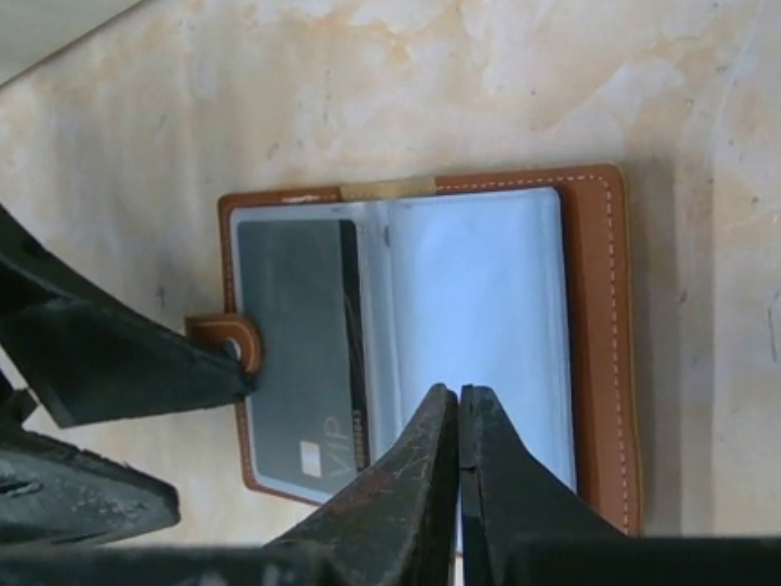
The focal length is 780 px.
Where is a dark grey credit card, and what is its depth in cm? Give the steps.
Location: (295, 259)
Endpoints: (294, 222), (310, 491)
Size in the image = sqrt((310 - 294)^2 + (491 - 222)^2) = 269 px
Physical size ≈ 8.5 cm
Depth = focal length * physical size / size in the image = 780 * 8.5 / 269 = 24.6 cm
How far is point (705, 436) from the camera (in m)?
0.18
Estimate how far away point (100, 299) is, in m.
0.24
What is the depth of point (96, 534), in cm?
21.3
